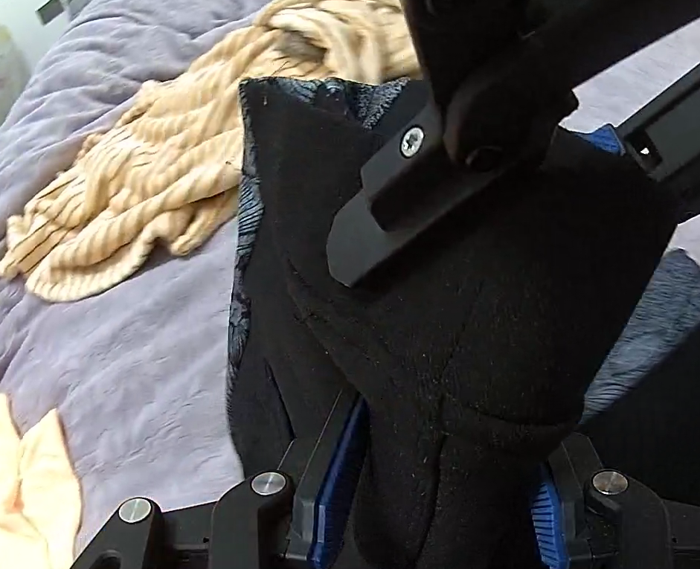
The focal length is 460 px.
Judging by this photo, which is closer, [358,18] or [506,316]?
[506,316]

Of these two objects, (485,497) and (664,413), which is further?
(664,413)

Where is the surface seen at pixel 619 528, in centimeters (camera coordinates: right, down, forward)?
(4.1, 4.0, 5.7)

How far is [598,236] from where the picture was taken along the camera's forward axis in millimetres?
73

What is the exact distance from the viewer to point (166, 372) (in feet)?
1.182

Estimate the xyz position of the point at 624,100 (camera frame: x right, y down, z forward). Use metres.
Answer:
(0.267, -0.188, 0.370)

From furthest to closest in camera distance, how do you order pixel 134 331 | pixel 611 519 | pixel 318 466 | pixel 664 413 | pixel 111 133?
1. pixel 111 133
2. pixel 134 331
3. pixel 664 413
4. pixel 318 466
5. pixel 611 519

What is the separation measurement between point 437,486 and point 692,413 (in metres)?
0.174

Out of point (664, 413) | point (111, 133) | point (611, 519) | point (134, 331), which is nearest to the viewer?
point (611, 519)

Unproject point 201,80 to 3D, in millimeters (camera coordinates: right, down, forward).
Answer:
(-232, -294, 608)

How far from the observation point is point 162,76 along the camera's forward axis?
79.7 cm

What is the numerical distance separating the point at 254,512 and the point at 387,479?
0.038 metres

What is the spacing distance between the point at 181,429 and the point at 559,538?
315mm

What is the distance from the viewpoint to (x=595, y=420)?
0.194m

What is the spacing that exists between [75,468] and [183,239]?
248 mm

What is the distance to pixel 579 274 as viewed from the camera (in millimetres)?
75

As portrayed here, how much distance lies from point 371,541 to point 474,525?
0.094 ft

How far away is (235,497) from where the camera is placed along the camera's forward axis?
7.5cm

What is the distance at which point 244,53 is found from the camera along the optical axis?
57.9cm

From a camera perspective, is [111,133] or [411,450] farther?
[111,133]

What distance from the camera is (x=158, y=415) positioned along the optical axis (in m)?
0.337

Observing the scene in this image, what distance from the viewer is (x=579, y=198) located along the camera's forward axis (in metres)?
0.073

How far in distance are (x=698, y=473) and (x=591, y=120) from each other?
0.332 m
